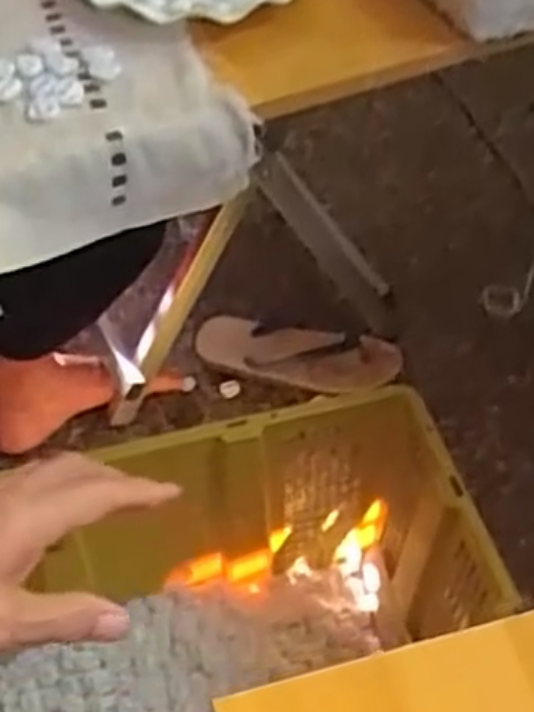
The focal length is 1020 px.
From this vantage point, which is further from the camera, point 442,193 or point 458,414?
point 442,193

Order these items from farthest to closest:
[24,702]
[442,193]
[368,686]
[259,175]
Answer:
[442,193], [259,175], [24,702], [368,686]

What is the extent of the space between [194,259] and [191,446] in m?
0.24

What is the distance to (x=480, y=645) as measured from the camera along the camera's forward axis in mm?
388

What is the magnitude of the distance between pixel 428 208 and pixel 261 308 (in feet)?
1.02

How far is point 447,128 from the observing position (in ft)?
4.58

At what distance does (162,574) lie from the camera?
3.032 ft

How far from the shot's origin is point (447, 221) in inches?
55.55

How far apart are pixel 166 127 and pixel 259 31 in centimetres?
11.6

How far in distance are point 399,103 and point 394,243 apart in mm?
184

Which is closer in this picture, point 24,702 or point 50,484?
point 50,484

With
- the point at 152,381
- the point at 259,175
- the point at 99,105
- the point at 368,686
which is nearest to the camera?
the point at 368,686

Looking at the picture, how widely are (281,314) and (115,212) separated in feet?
1.99

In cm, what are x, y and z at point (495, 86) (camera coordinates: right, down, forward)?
(32.4, -38.0, 149.6)

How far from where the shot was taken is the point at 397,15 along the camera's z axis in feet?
2.51

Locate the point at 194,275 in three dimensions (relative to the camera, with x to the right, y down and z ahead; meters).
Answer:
(-0.071, -0.078, 1.026)

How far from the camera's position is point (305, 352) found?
116.8 centimetres

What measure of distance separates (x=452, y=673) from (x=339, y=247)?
0.87 meters

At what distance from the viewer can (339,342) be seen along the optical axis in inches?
45.98

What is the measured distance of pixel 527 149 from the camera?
154.3 centimetres

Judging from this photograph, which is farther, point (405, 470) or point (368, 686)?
point (405, 470)

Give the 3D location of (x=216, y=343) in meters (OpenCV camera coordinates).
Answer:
(-0.058, -0.013, 1.199)

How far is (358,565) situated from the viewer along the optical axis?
99.0 cm
